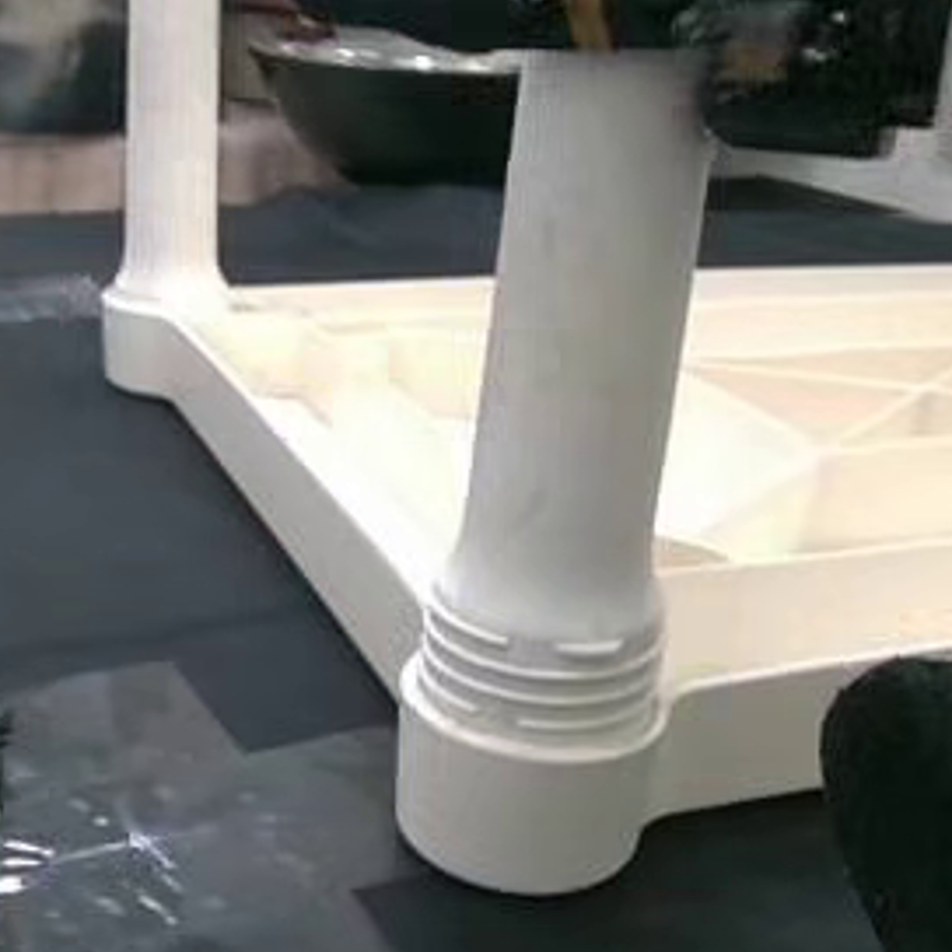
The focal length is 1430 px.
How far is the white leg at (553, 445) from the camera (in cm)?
27.7
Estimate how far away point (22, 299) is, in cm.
70.2
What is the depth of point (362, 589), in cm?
38.7
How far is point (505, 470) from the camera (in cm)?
27.5
